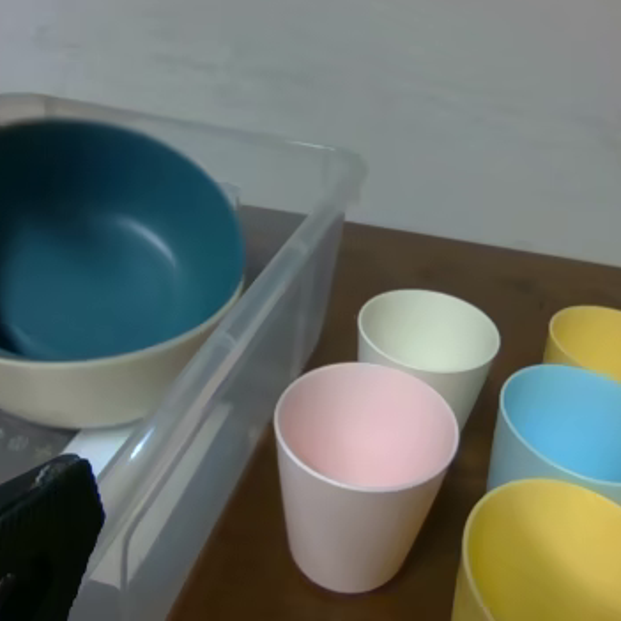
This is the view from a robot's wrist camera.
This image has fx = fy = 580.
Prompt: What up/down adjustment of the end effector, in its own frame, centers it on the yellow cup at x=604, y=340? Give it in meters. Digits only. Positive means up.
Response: -0.097

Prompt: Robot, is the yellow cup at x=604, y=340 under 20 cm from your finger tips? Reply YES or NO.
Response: NO

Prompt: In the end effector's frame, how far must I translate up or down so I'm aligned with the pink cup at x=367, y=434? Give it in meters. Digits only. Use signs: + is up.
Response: -0.107

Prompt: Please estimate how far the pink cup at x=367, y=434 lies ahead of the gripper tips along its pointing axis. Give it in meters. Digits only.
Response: 0.159

